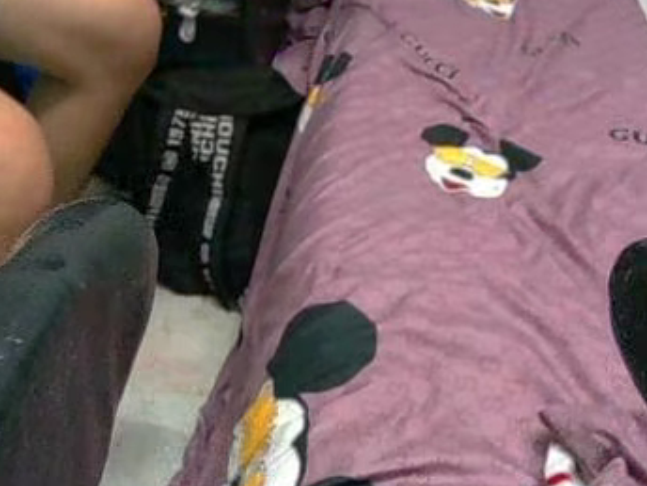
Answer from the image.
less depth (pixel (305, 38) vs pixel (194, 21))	pixel (194, 21)
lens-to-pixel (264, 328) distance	68.8 centimeters
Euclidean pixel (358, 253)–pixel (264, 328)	11.0 centimeters
